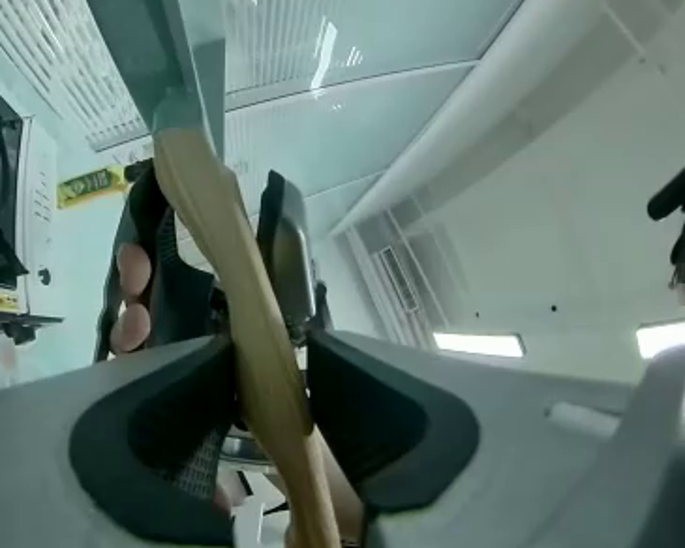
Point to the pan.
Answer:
(164, 2)

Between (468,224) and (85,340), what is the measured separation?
2882mm

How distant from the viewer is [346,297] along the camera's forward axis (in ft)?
12.481

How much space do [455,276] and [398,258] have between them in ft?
2.242

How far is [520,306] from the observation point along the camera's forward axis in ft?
8.479

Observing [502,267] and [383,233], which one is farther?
[383,233]

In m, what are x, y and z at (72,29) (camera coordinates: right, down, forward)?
(-0.470, -0.417, 0.232)

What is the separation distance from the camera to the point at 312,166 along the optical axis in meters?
1.328

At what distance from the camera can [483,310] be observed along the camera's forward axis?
298.5 cm

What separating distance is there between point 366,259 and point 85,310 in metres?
3.287

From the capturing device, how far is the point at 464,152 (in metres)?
2.345

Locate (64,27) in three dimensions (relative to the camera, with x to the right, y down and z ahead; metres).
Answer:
(-0.476, -0.414, 0.219)

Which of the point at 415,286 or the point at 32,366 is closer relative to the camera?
the point at 32,366

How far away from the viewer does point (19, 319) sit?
0.157 m

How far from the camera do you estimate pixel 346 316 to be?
12.397ft

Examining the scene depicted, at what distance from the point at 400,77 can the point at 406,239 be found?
266.8cm

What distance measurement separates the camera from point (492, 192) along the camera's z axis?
2302mm

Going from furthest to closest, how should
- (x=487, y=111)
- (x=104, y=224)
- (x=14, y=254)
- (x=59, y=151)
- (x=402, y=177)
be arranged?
(x=402, y=177) > (x=487, y=111) > (x=104, y=224) > (x=59, y=151) > (x=14, y=254)
